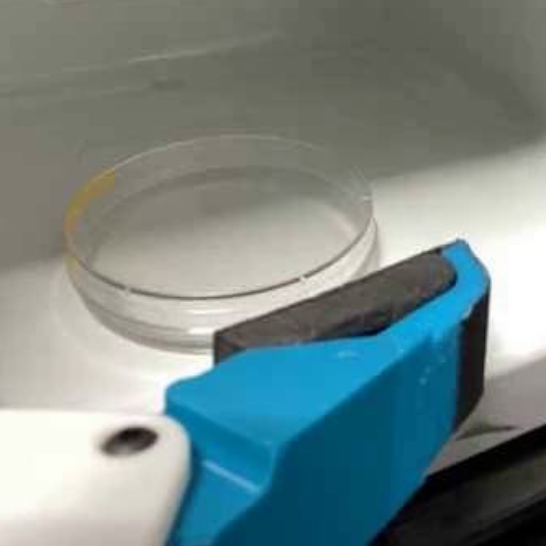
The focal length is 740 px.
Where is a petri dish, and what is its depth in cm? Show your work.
Location: (200, 235)
Opposite edges: (83, 296), (346, 166)
Apparent span = sqrt((346 - 83)^2 + (296 - 166)^2) = 293 px
True span ≈ 10.1 cm
Distance = focal length * true span / apparent span = 740 * 10.1 / 293 = 25.5 cm
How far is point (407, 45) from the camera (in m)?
0.429
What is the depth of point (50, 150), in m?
0.328
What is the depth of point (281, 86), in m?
0.393
